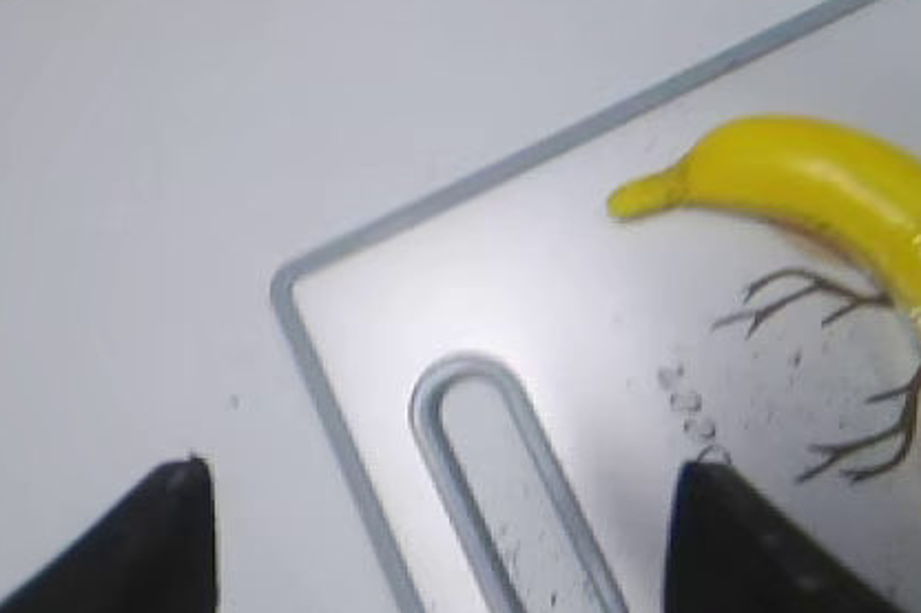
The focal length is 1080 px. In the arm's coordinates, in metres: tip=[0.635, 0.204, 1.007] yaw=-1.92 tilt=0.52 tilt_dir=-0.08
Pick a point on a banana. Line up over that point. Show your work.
Banana: pixel (824, 178)
Going straight down, the gripper lands at: (538, 461)
Gap right in the picture ~ 0.084 m
Gap up in the picture ~ 0.084 m
Picture right, in the arm's axes = (cos(yaw), sin(yaw)) = (cos(-1.92), sin(-1.92)) = (-0.342, -0.940)
Picture up, in the arm's axes = (-sin(yaw), cos(yaw)) = (0.940, -0.342)
Move = gap right * picture right + gap up * picture up = 0.084 * (-0.342, -0.940) + 0.084 * (0.940, -0.342) = (0.050, -0.108) m
Target = tip + move = (0.635, 0.204) + (0.050, -0.108) = (0.685, 0.096) m
Length of the move = sqrt(0.050**2 + (-0.108)**2) = 0.119 m
Lined up before moving (within 0.02 m)? 0.119 >= 0.02, so no
